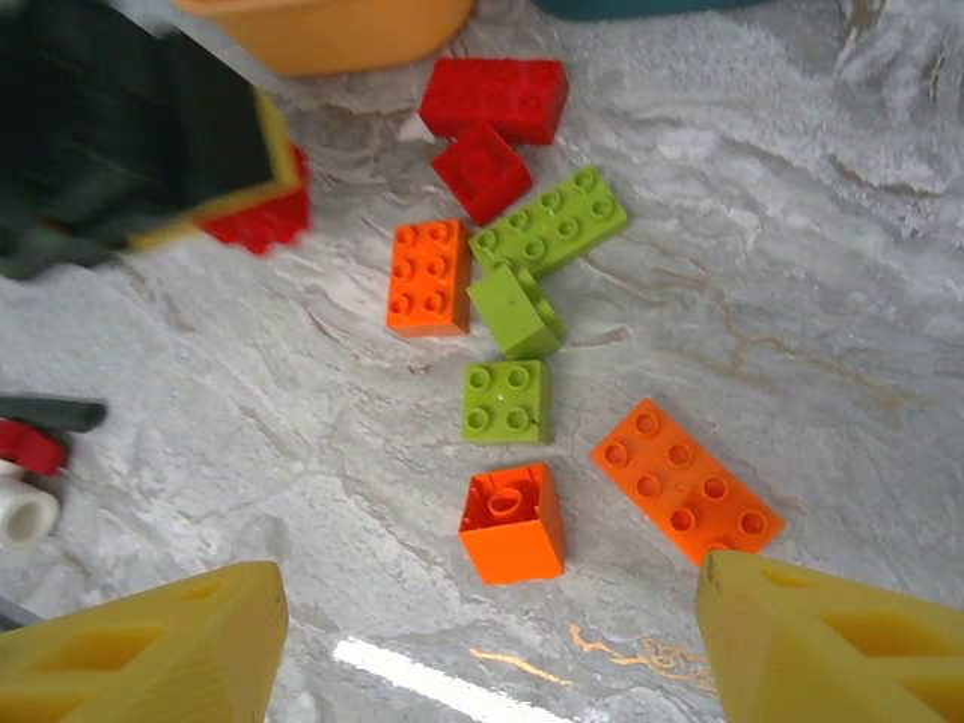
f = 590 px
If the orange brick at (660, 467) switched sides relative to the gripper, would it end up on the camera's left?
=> Yes.
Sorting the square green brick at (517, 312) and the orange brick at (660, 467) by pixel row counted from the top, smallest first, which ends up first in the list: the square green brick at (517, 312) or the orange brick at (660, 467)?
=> The square green brick.
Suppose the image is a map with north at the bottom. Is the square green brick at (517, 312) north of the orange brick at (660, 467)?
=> No.
